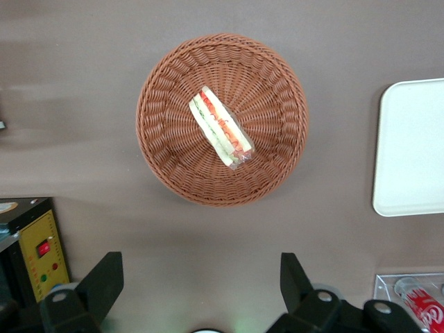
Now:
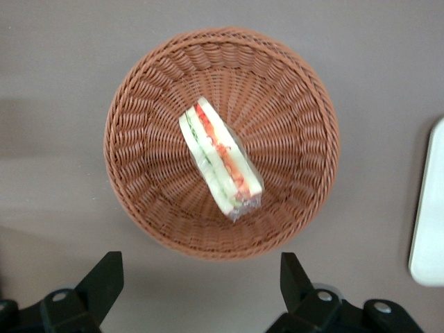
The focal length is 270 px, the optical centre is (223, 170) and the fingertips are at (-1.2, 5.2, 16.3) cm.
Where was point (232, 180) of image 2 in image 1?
[230, 143]
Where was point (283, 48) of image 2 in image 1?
[261, 45]
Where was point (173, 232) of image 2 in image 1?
[191, 188]
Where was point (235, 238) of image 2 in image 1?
[237, 189]
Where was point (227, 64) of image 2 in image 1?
[221, 59]
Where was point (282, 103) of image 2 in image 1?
[264, 85]
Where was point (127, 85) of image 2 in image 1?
[150, 81]
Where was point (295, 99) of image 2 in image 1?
[274, 81]
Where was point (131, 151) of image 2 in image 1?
[155, 130]
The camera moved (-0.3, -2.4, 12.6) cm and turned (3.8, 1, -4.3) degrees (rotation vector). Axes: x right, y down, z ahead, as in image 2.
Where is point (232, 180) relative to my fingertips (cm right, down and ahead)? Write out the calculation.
Same point in image 1: (230, 143)
Lens distortion: small
Without the rotation = (230, 143) rotated by (-3.8, -1, 4.3) degrees = (227, 161)
Parallax in y = 161 - 180 = -19 px
Pixels from centre = 161 - 170 = -9 px
Depth = (focal length * move down - pixels from centre * move ahead) / parallax = (270 * (-2.4) - (-9) * 12.6) / (-19) = (-648 - (-113.4)) / (-19) = -534.6 / (-19) = 28.1 cm
Right of the camera = (x - centre x) * depth / focal length = (232 - 223) * 28.1 / 270 = 0.9 cm
Down from the camera = (y - centre y) * depth / focal length = (180 - 170) * 28.1 / 270 = 1.0 cm
Offset = (right, down, depth) - fingertips = (0.9, 1.0, 28.1) - (-1.2, 5.2, 16.3) = (2.1, -4.2, 11.8) cm
Is that point where the fingertips would close? no
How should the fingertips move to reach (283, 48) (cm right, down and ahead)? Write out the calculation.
Same point in image 1: (261, 45)
Lens distortion: small
Without the rotation = (261, 45) rotated by (-3.8, -1, 4.3) degrees = (264, 69)
Parallax in y = 69 - 48 = 21 px
Pixels from centre = 69 - 170 = -101 px
Depth = (focal length * move down - pixels from centre * move ahead) / parallax = (270 * (-2.4) - (-101) * 12.6) / 21 = (-648 - (-1272.6)) / 21 = 624.6 / 21 = 29.7 cm
Right of the camera = (x - centre x) * depth / focal length = (283 - 223) * 29.7 / 270 = 6.6 cm
Down from the camera = (y - centre y) * depth / focal length = (48 - 170) * 29.7 / 270 = -13.4 cm
Offset = (right, down, depth) - fingertips = (6.6, -13.4, 29.7) - (-1.2, 5.2, 16.3) = (7.8, -18.6, 13.4) cm
Is that point where the fingertips would close? no
